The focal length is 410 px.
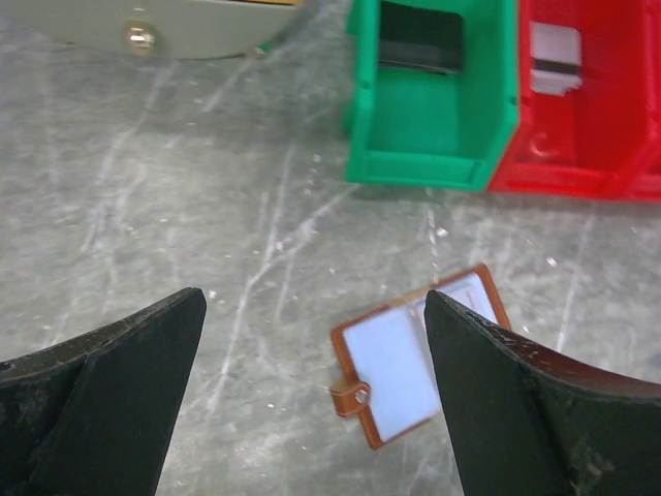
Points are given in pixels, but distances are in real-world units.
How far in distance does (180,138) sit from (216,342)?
0.171m

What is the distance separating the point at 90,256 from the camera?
31.8 centimetres

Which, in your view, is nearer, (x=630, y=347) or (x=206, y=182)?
(x=206, y=182)

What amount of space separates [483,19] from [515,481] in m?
0.357

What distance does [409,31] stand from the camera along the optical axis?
1.169 feet

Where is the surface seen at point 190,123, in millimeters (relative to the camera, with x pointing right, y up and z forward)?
(-117, 107, 339)

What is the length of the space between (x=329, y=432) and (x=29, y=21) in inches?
14.70

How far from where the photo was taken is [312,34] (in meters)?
0.362

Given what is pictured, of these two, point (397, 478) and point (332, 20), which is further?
point (332, 20)

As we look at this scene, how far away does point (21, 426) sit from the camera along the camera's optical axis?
0.066 meters

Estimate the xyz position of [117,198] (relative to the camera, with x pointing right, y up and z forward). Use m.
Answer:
(-0.172, 0.042, 0.325)

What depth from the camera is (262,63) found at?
0.352m

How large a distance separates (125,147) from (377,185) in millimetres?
213

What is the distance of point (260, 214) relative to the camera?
0.341 m

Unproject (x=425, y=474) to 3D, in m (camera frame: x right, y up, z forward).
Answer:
(0.082, -0.192, 0.343)

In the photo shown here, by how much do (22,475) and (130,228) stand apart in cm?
28.4

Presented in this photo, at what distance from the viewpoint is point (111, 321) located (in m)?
0.316

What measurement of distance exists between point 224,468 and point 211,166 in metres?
0.245

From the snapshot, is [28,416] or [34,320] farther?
[34,320]

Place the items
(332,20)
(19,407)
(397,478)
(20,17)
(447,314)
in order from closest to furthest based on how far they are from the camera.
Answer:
(19,407) < (447,314) < (20,17) < (397,478) < (332,20)

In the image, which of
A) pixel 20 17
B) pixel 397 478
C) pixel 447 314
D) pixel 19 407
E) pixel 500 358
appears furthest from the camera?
pixel 397 478

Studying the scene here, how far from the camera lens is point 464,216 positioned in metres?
0.368

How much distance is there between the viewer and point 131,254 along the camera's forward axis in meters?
0.323
